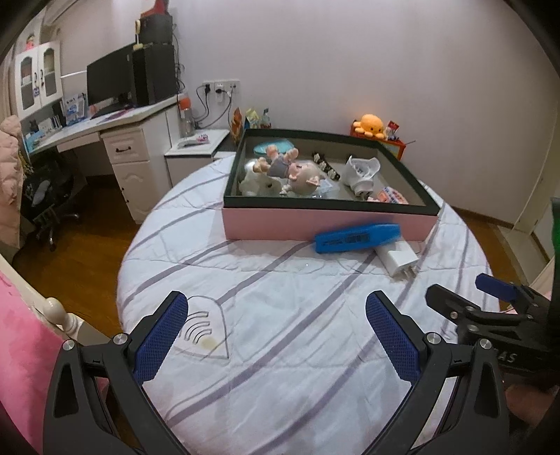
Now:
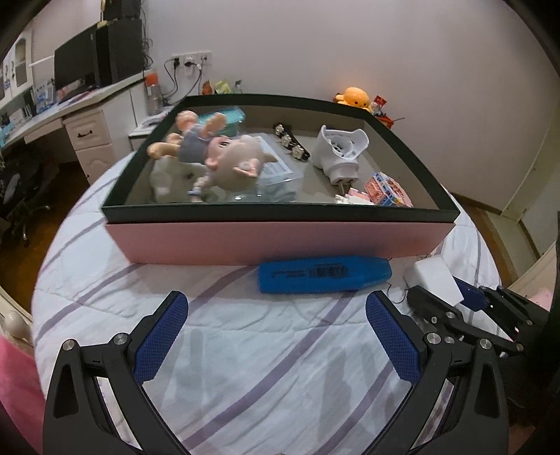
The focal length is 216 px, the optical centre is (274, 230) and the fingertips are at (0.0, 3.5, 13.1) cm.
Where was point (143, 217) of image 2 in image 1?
[255, 204]
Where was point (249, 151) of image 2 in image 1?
[314, 171]
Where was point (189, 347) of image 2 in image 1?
[279, 283]
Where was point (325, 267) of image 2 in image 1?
[355, 235]
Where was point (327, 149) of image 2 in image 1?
[352, 171]
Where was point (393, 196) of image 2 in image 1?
[396, 201]
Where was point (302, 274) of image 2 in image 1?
[343, 243]
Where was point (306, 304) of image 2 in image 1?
[345, 261]
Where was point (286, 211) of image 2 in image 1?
[337, 204]
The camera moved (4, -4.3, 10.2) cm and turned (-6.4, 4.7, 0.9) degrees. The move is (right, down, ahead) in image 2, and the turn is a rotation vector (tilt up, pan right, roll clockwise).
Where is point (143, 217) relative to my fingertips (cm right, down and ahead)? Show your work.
Match in image 1: (255, 204)
Lens distortion: too large to triangulate
Depth ≈ 11.2 cm
Right of the camera ≈ -7.8 cm
Down from the camera ≈ -0.7 cm
Offset = (right, down, depth) − fingertips = (-7.8, -0.7, 11.2) − (0.0, 3.5, 13.1) = (-7.8, -4.2, -1.9) cm
Between the fingers? no
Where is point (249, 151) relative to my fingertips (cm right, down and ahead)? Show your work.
Match in image 1: (314, 171)
Lens distortion: too large to triangulate
Depth ≈ 13.0 cm
Right of the camera ≈ -1.6 cm
Down from the camera ≈ -5.0 cm
Offset = (right, down, depth) − fingertips = (-1.6, -5.0, 13.0) − (0.0, 3.5, 13.1) = (-1.6, -8.5, -0.1) cm
Between the fingers? no
